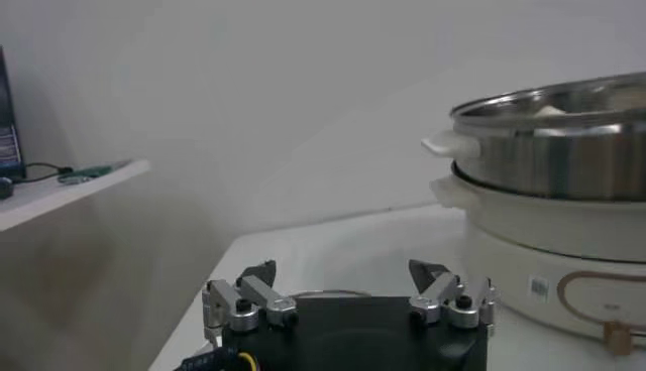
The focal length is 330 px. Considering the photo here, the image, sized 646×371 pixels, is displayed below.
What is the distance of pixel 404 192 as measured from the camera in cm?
71.2

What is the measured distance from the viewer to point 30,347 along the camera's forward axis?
859 mm

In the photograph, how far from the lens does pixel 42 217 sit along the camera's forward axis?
761 millimetres

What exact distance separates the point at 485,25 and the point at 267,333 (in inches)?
26.67

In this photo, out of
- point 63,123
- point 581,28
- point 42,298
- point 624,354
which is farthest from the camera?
point 42,298

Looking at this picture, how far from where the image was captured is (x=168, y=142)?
2.312 ft

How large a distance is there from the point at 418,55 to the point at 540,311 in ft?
1.604

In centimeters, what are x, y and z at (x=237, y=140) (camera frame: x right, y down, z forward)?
(-18.6, -10.1, 69.8)

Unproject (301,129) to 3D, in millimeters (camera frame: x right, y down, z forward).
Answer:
(-51, -122, 686)

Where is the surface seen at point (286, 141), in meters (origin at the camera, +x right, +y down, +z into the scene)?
(-0.084, -0.098, 0.694)

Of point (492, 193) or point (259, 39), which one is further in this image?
point (259, 39)

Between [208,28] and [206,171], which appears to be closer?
[208,28]

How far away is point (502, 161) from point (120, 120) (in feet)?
2.373

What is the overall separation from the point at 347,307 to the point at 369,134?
548 millimetres

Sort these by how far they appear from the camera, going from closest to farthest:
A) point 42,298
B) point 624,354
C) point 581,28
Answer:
1. point 624,354
2. point 581,28
3. point 42,298

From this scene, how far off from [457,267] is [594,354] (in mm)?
183

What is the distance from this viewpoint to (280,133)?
0.690 metres

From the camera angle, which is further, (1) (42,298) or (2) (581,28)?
(1) (42,298)

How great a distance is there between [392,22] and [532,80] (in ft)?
0.969

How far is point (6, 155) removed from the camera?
2.073 feet

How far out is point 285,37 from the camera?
2.100 ft

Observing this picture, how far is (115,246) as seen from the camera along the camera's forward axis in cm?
77.4

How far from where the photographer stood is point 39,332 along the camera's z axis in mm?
846
